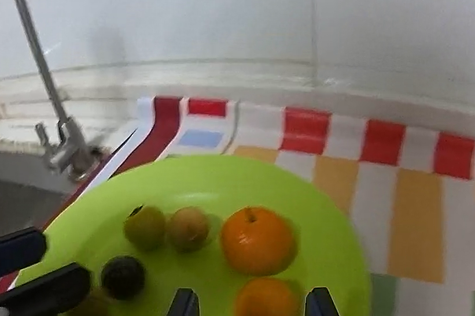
**Question:** the dull yellow-green fruit at (190, 226), width
Use centimetres. Leave out the unit.
**Answer:** 2.7

**Question:** In this picture, how far from the camera is the dull yellow-green fruit at (190, 226) in centimetres? Leave out the unit.
**Answer:** 21.5

